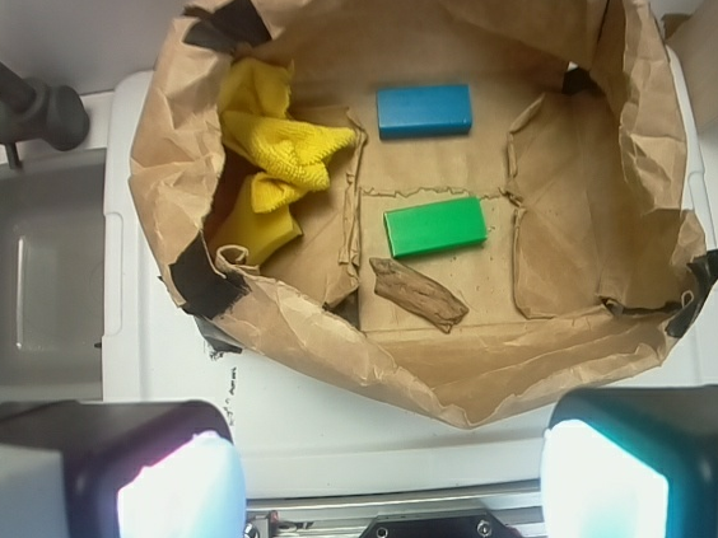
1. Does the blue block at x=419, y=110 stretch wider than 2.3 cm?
Yes.
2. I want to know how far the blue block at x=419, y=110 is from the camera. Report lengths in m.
0.272
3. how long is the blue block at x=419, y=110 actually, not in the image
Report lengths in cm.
6.0
